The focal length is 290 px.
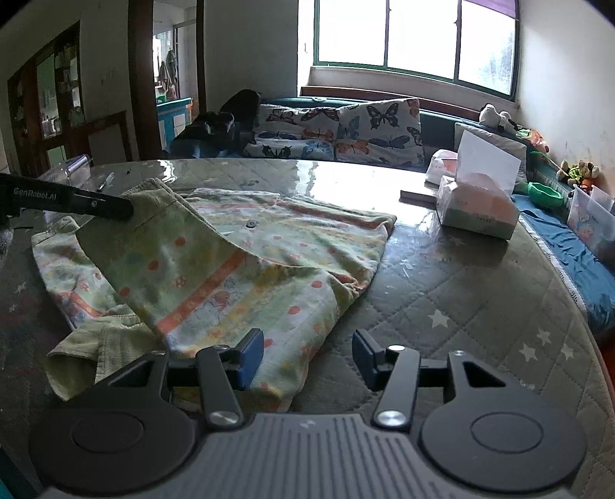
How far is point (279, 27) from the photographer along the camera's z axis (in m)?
1.562

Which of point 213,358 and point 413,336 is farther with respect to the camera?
point 413,336

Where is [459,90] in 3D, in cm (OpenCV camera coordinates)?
(143.2, -166.2, 203.3)

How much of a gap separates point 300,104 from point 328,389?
207.0 cm

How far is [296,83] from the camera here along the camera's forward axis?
72.80 inches

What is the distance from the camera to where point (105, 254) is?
188mm

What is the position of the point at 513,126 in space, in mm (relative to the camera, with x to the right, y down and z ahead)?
(1597, -1084, 1578)

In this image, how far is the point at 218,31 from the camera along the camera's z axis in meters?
1.607

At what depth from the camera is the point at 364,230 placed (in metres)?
0.360

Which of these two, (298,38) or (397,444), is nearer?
(397,444)

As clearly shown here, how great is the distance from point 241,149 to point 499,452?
2.006m

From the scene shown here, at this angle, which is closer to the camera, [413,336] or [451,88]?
[413,336]

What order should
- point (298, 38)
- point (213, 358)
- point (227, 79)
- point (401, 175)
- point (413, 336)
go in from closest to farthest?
1. point (213, 358)
2. point (413, 336)
3. point (401, 175)
4. point (298, 38)
5. point (227, 79)

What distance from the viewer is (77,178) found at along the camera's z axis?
53.8cm

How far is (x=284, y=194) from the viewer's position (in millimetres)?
463

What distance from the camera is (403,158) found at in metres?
1.712

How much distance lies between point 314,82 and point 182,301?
2.722 m

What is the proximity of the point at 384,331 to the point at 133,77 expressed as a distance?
118.80 inches

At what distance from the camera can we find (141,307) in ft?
0.608

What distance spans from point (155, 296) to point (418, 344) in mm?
215

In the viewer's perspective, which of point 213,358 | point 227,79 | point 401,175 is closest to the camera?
point 213,358

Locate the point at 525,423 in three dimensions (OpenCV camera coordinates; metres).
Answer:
(0.050, 0.036, 0.043)

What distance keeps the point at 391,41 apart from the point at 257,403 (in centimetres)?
304.3
